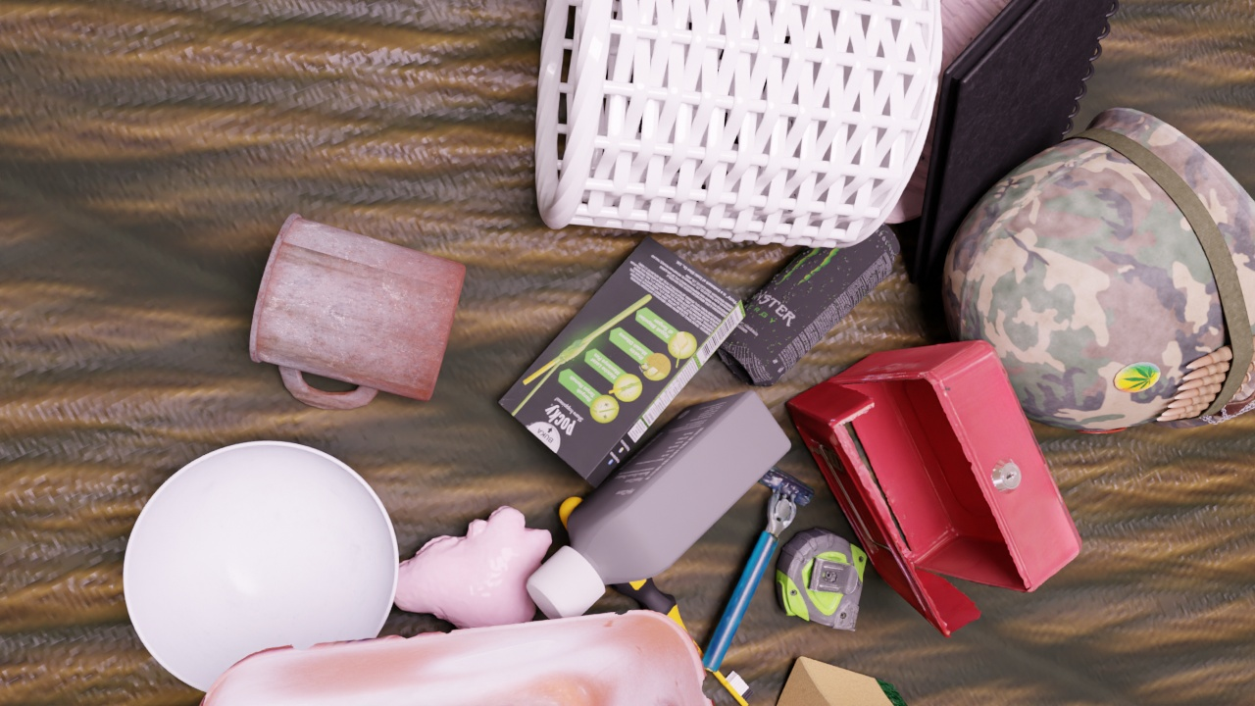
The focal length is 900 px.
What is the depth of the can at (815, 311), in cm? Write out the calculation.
Endpoints: (730, 371), (884, 225)
Real size ≈ 14.4 cm
Size in pixels = √((884 - 730)² + (371 - 225)²) = 212 px
Distance = focal length × real size / size in pixels = 900 × 14.4 / 212 = 61.1 cm
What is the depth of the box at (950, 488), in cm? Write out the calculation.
Endpoints: (890, 350), (1022, 592)
Real size ≈ 18.0 cm
Size in pixels = √((1022 - 890)² + (592 - 350)²) = 276 px
Distance = focal length × real size / size in pixels = 900 × 18.0 / 276 = 58.7 cm
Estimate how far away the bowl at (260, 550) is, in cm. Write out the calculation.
Endpoints: (123, 563), (399, 563)
Real size ≈ 16.4 cm
Size in pixels = 399 - 123 = 276 px
Distance = focal length × real size / size in pixels = 900 × 16.4 / 276 = 53.5 cm
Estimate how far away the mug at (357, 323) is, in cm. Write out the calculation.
Endpoints: (256, 295), (445, 350)
Real size ≈ 11.9 cm
Size in pixels = √((445 - 256)² + (350 - 295)²) = 197 px
Distance = focal length × real size / size in pixels = 900 × 11.9 / 197 = 54.4 cm
